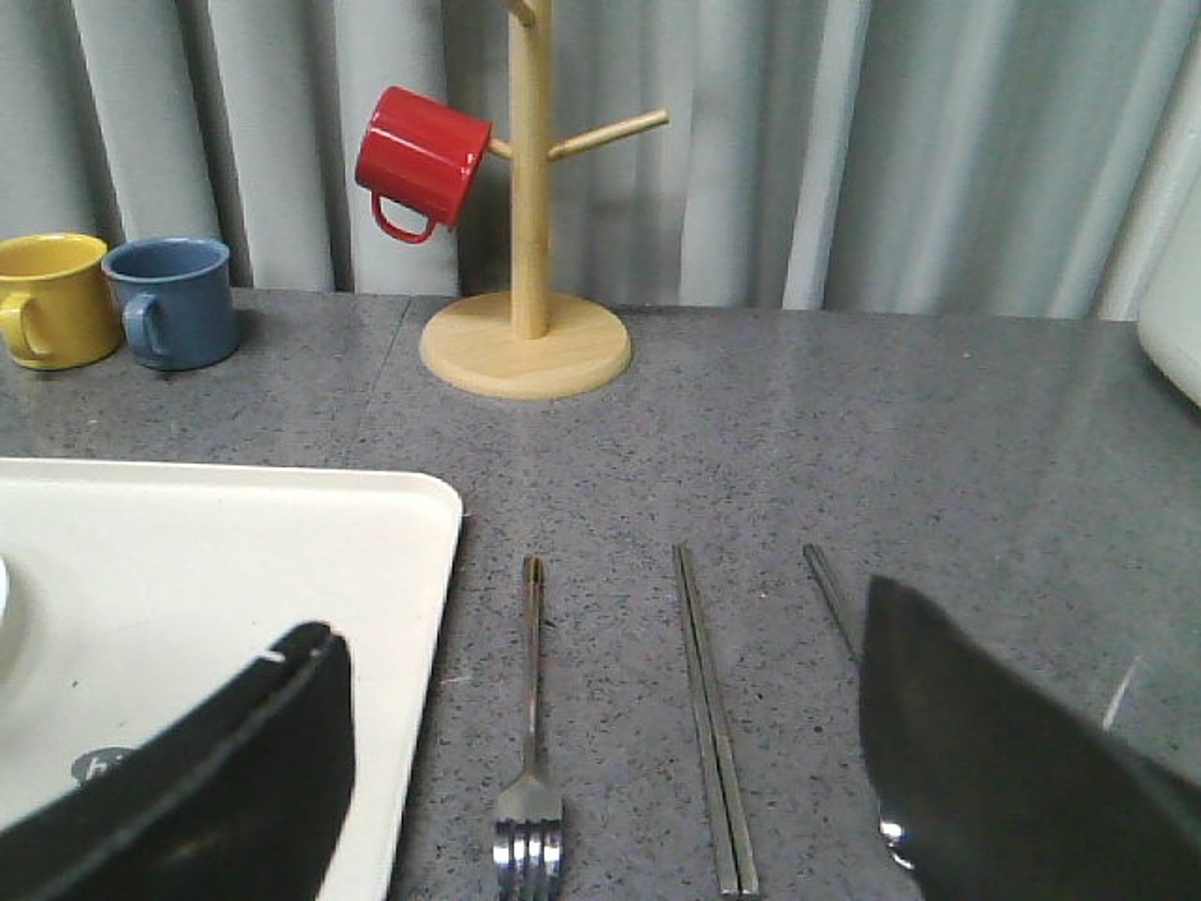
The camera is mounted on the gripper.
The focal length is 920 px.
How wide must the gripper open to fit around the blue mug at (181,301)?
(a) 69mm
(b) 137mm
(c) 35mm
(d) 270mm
(a)
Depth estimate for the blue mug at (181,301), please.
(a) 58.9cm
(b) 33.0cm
(a)
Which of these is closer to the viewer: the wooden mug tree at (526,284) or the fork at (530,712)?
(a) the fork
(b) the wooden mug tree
(a)
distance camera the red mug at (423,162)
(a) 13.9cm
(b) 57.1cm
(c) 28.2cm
(b)
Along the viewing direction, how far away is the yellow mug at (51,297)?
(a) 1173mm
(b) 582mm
(b)
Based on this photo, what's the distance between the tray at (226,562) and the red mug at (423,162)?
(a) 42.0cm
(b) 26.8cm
(b)
